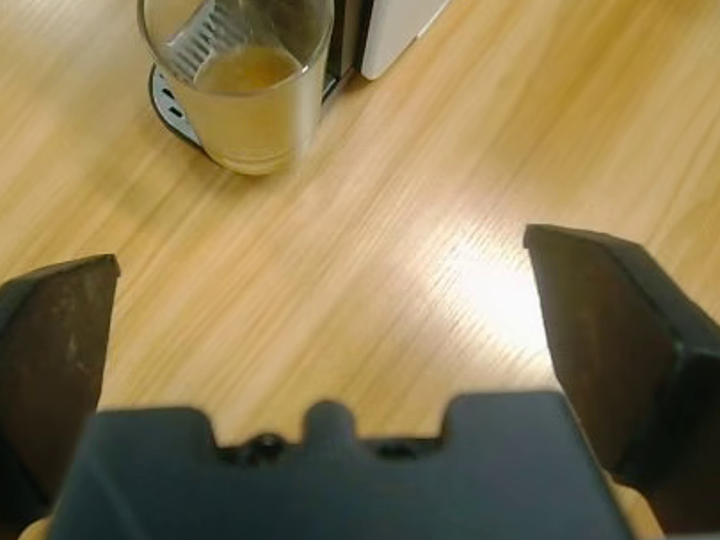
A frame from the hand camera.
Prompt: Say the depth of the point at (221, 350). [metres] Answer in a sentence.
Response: The z-distance from the camera to the point at (221, 350) is 0.273 m.

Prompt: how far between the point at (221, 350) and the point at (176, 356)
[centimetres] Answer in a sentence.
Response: The distance separating the point at (221, 350) and the point at (176, 356) is roughly 2.3 cm.

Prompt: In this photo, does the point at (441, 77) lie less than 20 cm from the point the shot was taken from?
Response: Nope

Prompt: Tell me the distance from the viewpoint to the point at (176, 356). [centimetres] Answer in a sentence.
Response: In this image, the depth of the point at (176, 356) is roughly 26.9 cm.

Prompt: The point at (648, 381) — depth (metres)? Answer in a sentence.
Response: The point at (648, 381) has a depth from the camera of 0.081 m.

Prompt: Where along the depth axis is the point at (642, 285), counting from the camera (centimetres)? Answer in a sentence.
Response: From the lens, the point at (642, 285) is about 8.7 cm away.

